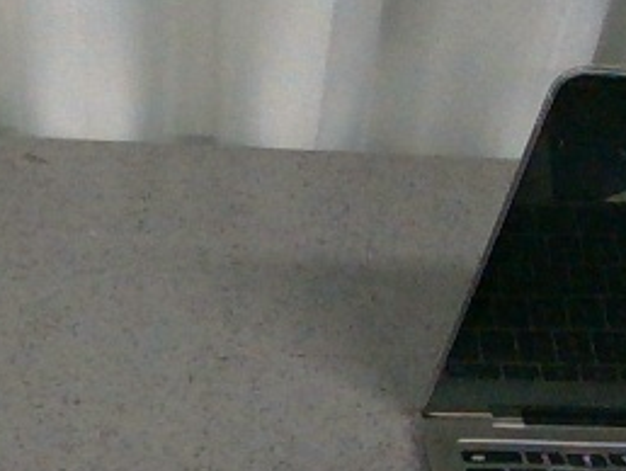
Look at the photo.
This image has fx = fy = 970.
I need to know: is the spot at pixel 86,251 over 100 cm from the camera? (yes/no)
no

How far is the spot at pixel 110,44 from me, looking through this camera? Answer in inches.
23.4 in

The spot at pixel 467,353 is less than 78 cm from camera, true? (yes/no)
yes

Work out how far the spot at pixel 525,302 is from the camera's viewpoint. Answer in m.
0.404 m

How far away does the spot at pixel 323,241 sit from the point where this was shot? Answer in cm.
57.6 cm

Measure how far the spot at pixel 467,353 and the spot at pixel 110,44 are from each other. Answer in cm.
30.4 cm

